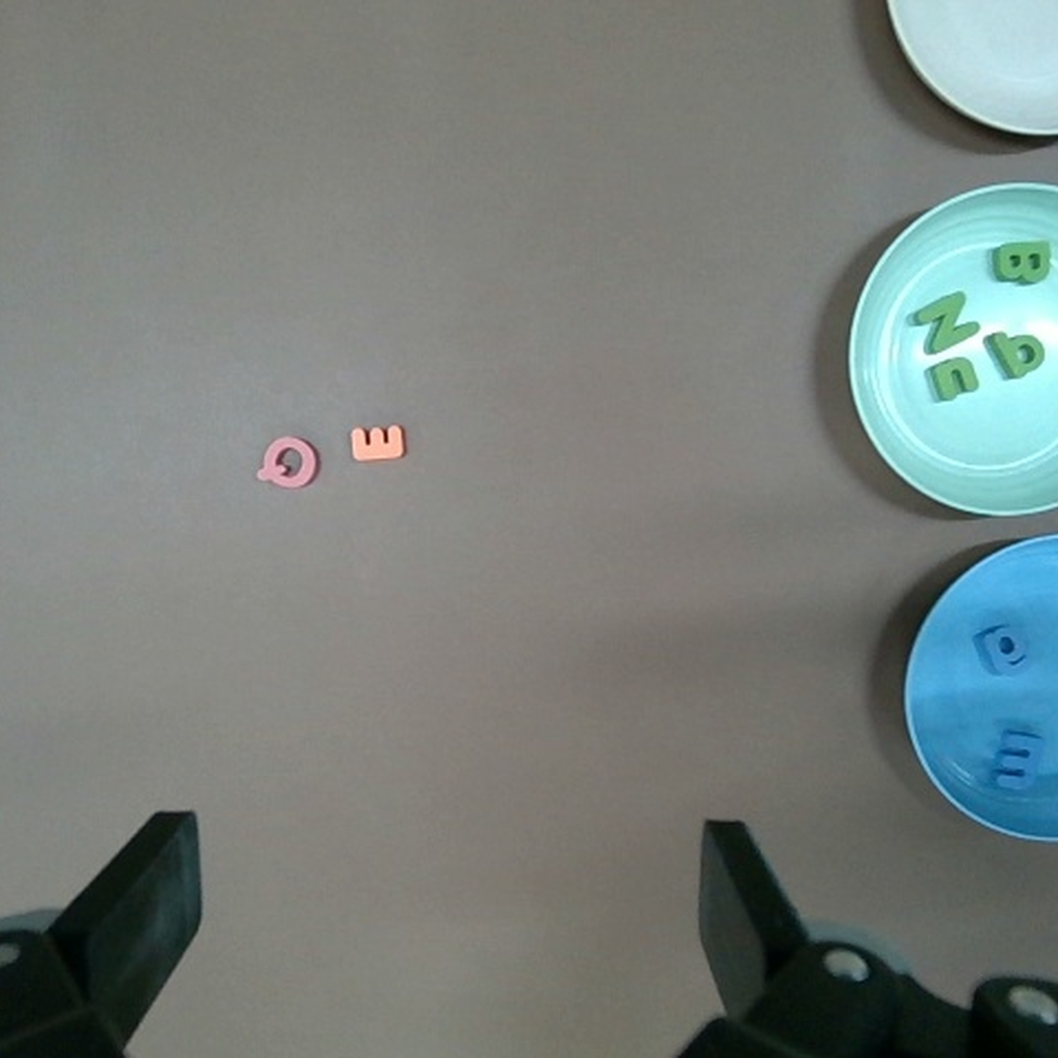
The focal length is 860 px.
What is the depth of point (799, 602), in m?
0.56
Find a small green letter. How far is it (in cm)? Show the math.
Position in the image: (1019, 263)
Opposite edges: (995, 262), (1050, 262)
Span in pixels = 1050 - 995 = 55 px
Physical span ≈ 3.4 cm
Distance = focal length * physical span / span in pixels = 860 * 3.4 / 55 = 53.2 cm
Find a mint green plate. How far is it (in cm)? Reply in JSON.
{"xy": [1015, 428], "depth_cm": 53.8}
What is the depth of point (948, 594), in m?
0.53
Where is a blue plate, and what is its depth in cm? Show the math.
Position in the image: (1043, 649)
Opposite edges: (1054, 536), (1054, 840)
Span in pixels = 840 - 536 = 304 px
Physical span ≈ 19.8 cm
Distance = focal length * physical span / span in pixels = 860 * 19.8 / 304 = 56.0 cm
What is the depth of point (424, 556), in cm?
55.8
